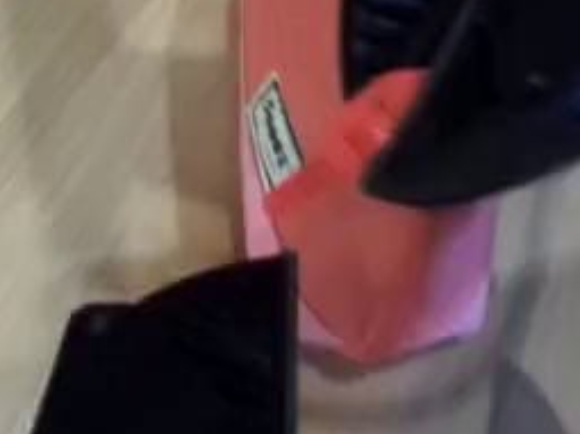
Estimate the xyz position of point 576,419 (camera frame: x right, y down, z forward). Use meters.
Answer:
(0.099, 0.070, 0.285)

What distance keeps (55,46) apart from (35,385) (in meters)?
0.13

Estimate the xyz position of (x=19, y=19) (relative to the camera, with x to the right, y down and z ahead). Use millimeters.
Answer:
(-99, -73, 305)

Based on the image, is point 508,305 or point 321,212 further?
point 508,305

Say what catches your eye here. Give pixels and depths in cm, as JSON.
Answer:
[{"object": "soft pink-red fabric pouch", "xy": [353, 223], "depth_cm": 20.9}, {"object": "small white sewn tag", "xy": [271, 135], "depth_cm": 24.0}]

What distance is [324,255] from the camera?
0.722 feet

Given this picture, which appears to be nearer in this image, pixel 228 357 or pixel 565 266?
pixel 228 357

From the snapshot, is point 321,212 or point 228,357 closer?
point 228,357

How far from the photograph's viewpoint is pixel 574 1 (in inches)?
5.12

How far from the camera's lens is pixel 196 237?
0.923 feet

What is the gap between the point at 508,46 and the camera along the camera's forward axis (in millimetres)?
140

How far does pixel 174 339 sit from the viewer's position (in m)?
0.13

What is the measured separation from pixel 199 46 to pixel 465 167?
0.18 meters

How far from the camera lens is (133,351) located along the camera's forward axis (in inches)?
5.21

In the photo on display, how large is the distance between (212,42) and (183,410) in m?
0.22

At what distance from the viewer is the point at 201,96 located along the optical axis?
0.31 metres

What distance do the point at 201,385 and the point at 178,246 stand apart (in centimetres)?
15.7

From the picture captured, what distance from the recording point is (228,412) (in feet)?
0.39
